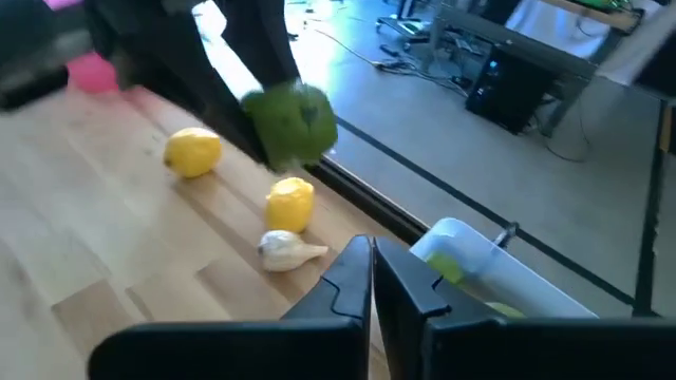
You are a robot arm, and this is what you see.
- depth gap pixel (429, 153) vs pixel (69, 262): 1.87 meters
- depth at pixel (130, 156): 0.39 meters
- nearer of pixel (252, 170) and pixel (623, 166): pixel (252, 170)
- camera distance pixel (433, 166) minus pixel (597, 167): -0.40 meters
